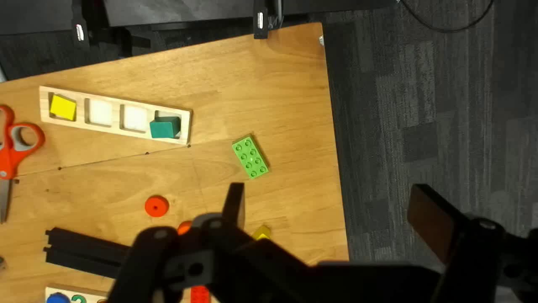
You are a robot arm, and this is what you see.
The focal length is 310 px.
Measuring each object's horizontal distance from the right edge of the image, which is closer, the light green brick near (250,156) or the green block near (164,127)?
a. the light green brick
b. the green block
a
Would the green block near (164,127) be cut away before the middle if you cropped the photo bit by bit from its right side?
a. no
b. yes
a
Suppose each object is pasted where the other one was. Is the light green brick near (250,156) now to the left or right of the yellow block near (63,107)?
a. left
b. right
a
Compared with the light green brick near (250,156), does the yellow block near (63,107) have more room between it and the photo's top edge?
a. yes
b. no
b
